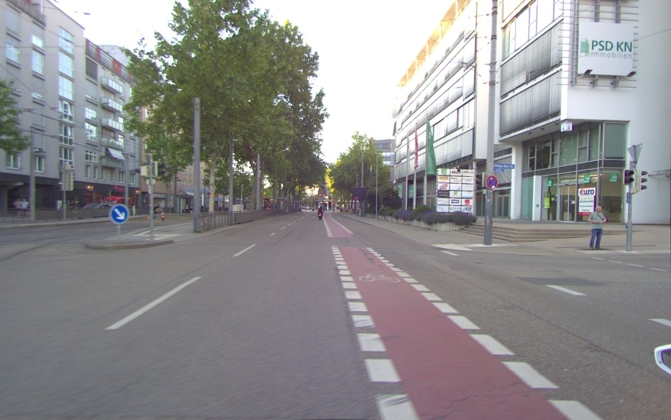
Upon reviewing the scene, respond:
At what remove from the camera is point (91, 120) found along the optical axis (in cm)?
4846

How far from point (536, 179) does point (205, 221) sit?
25.3m

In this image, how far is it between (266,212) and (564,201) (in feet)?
97.8

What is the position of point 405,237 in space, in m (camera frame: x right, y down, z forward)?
(3.59, 1.25, 18.30)

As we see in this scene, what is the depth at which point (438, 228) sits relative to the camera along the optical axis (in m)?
23.1

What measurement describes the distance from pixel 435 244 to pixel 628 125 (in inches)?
675

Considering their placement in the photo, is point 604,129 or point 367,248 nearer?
point 367,248

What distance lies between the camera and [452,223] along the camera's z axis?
77.0 ft

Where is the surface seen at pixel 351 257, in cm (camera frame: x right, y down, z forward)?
(39, 128, 1016)

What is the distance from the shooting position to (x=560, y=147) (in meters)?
25.9

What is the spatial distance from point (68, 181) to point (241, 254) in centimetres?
2582

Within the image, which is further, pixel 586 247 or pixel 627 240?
pixel 627 240

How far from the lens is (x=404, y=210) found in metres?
31.2

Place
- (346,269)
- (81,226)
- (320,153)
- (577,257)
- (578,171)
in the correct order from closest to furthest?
(346,269) → (577,257) → (81,226) → (578,171) → (320,153)

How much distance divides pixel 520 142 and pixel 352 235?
2158 centimetres

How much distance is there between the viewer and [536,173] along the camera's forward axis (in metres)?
28.0

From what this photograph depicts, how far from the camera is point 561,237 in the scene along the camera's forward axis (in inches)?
655

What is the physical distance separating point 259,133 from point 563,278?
16190 mm

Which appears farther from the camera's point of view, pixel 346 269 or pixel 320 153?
pixel 320 153

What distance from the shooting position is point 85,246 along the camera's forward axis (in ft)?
35.5

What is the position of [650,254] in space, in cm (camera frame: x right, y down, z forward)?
(1139, 146, 1253)

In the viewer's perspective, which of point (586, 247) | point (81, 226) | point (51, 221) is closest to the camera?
point (586, 247)

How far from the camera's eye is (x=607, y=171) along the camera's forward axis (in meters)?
22.2
